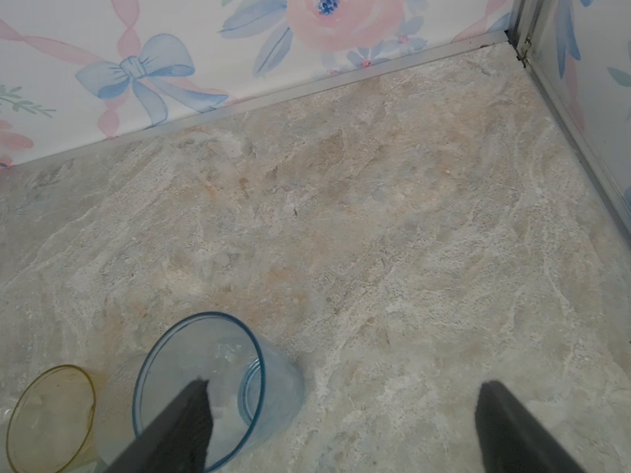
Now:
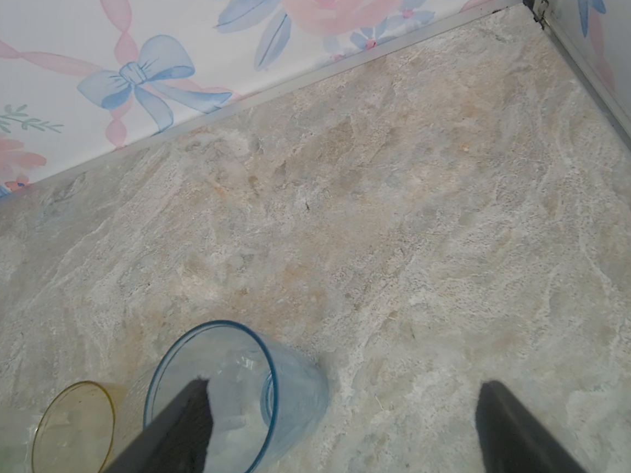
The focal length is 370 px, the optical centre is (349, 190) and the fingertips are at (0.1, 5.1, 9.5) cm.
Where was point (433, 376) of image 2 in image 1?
[403, 380]
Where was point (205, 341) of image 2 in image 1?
[196, 331]
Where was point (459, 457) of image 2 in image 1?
[423, 457]
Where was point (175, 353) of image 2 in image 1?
[167, 340]
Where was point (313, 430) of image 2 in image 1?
[287, 426]
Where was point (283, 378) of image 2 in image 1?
[269, 373]
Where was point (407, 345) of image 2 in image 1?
[381, 350]
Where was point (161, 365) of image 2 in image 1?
[150, 354]
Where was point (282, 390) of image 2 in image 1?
[267, 385]
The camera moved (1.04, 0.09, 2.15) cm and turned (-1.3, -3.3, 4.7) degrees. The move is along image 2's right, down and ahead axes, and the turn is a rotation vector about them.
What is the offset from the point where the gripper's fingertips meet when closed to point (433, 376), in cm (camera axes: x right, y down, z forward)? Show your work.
Same point in image 1: (403, 380)
Lens distortion: small, but non-square pixels can throw off triangulation
Depth by eye ~ 31.3 cm
Right of the camera ~ 7.1 cm
Down from the camera ~ 14.7 cm
Offset = (right, down, depth) - fingertips = (7.1, 14.7, 31.3) - (0.1, 5.1, 9.5) = (7.0, 9.6, 21.8) cm
Would the fingertips close on that exact spot? no
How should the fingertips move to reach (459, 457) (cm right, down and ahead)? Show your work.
Same point in image 1: (423, 457)
Lens distortion: small, but non-square pixels can throw off triangulation
Depth by eye ~ 28.7 cm
Right of the camera ~ 8.6 cm
Down from the camera ~ 19.4 cm
Offset = (right, down, depth) - fingertips = (8.6, 19.4, 28.7) - (0.1, 5.1, 9.5) = (8.5, 14.3, 19.2) cm
Would the fingertips close on that exact spot? no
